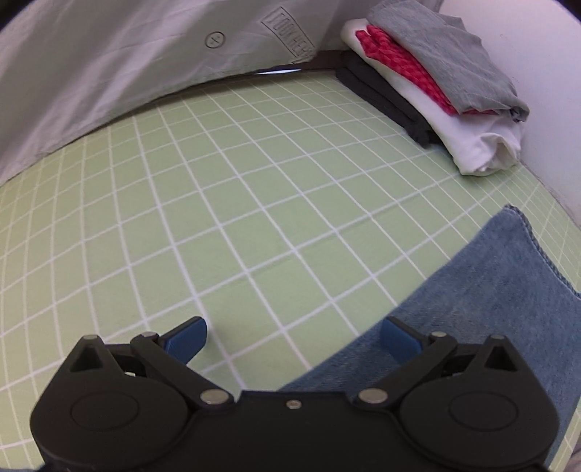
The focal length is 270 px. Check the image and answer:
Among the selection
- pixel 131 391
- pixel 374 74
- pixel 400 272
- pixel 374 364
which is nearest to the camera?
pixel 131 391

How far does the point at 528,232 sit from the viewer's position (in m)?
0.227

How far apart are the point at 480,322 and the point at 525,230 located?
16.3 centimetres

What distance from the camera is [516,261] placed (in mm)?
205

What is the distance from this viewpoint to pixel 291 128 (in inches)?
10.98

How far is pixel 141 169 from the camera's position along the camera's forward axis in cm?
21.9

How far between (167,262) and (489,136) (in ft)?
1.138

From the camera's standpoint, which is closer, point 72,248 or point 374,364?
point 374,364

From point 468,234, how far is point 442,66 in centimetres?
19.4

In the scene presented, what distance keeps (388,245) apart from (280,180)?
4.11 inches

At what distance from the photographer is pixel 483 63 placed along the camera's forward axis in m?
0.253

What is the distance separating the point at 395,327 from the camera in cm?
10.8

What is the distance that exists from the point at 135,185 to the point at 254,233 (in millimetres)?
122

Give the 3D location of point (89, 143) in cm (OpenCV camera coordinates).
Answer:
(-25.4, -12.9, 24.2)

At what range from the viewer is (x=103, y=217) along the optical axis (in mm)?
183

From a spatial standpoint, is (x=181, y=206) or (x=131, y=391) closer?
(x=131, y=391)

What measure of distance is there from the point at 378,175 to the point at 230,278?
0.560 ft

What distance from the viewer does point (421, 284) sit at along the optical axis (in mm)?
184

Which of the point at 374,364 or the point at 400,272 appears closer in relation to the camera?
the point at 374,364

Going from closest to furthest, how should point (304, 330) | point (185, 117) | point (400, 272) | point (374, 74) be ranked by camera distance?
point (304, 330)
point (400, 272)
point (185, 117)
point (374, 74)

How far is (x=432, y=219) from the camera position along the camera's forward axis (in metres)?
0.224

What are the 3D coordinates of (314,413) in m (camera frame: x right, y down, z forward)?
(0.004, 0.035, 0.050)

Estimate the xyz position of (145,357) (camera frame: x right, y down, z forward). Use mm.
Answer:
(-45, 32, 67)
